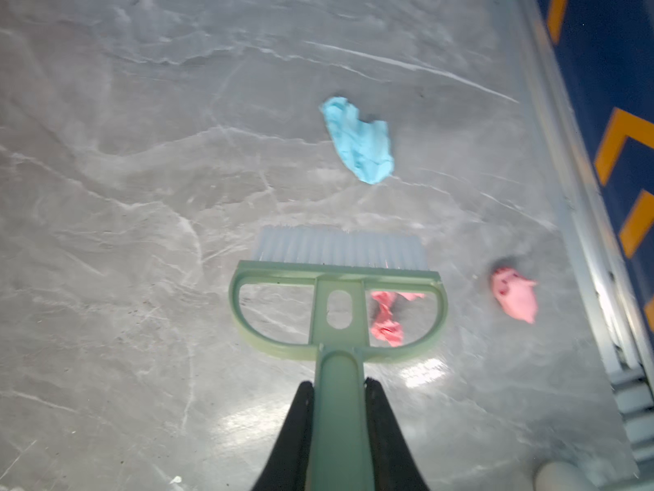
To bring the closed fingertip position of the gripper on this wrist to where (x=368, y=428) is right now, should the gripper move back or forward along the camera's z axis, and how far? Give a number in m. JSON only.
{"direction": "back", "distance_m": 0.024}

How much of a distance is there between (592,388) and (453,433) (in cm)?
14.4

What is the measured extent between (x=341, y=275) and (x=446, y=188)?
196 mm

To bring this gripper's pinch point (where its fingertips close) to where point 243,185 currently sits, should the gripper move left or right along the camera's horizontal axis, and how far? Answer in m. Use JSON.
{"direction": "left", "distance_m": 0.094}

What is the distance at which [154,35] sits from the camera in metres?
0.311

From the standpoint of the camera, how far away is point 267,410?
11.94 inches

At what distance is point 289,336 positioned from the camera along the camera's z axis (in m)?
0.300

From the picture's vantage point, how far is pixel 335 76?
0.290 m

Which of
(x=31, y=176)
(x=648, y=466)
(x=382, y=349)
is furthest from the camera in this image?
(x=31, y=176)

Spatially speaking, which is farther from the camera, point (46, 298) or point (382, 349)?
point (46, 298)

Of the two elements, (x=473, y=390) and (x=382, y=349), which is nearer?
(x=382, y=349)

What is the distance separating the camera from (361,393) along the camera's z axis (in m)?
0.085

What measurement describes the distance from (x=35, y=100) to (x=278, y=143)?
290mm

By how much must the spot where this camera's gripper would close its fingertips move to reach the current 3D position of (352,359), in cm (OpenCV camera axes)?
(0.6, -1.1, 0.2)

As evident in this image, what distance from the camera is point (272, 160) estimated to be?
0.980 feet

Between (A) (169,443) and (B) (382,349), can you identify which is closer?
(B) (382,349)

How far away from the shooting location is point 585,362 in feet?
0.876

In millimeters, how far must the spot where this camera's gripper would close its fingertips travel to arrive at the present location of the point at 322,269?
57

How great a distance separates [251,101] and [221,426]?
332 millimetres

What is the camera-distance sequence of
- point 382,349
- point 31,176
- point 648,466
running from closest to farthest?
point 382,349, point 648,466, point 31,176

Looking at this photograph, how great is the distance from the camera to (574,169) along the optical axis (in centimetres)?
29.3

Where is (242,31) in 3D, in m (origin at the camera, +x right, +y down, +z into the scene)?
(-0.092, -0.219, 0.300)

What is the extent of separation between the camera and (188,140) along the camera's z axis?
1.013ft

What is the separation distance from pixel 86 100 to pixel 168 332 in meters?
0.263

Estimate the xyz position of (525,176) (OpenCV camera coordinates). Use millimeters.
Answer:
(203, -66, 270)

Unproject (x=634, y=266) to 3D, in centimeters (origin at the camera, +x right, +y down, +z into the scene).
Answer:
(34.3, 2.2, 29.1)

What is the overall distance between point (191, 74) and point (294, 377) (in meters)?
0.329
